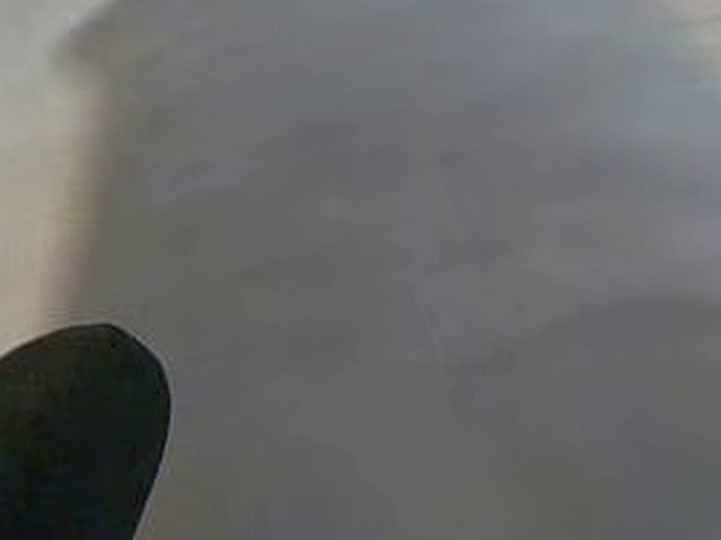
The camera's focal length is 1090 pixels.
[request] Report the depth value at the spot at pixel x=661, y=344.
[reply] 22.9 centimeters
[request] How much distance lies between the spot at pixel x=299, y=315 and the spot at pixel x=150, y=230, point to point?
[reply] 5.9 centimeters
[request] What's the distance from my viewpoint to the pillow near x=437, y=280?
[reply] 24.8 centimeters
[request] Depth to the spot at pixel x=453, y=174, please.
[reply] 27.4 centimeters
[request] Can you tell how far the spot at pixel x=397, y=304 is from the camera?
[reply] 24.5 centimeters
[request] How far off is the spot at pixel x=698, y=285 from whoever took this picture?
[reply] 23.9 centimeters
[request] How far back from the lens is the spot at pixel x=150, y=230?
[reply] 28.8 centimeters
